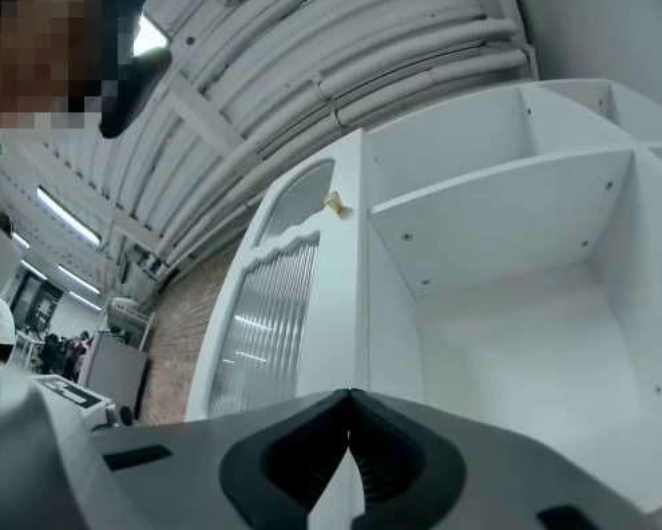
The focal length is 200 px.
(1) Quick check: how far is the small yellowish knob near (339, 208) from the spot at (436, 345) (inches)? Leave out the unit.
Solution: 11.7
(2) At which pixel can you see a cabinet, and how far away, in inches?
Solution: (526, 289), 10.9 inches
